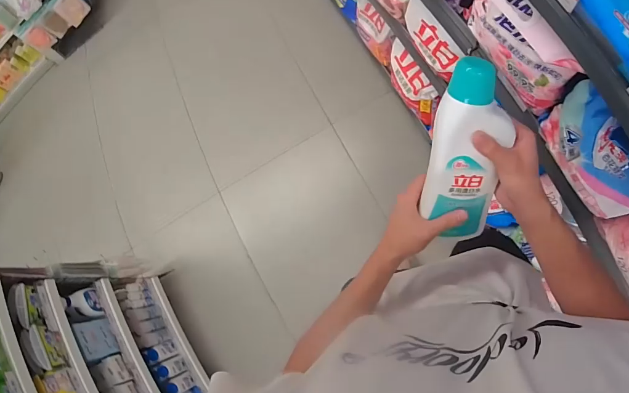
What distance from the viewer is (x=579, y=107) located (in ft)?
1.716

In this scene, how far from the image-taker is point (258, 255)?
5.616ft

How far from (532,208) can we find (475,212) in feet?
0.273

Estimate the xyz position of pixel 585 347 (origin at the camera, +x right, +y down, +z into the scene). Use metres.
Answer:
(0.198, 0.123, 0.217)

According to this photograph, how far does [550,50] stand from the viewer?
0.460 metres

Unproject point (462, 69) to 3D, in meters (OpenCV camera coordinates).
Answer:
(0.148, -0.127, 0.345)

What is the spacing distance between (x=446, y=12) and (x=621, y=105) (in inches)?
19.55

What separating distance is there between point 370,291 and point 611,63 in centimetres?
45.4

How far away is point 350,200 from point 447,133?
1.292m

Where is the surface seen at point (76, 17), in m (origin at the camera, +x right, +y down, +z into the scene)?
(-1.653, -1.118, 1.960)

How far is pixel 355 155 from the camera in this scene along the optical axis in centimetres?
172.8

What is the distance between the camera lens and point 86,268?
121.5cm

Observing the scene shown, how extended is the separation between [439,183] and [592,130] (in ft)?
1.122

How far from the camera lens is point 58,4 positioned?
6.215 ft

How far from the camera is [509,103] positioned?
743 mm

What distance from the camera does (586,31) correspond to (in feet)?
1.229

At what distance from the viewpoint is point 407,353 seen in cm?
32.1
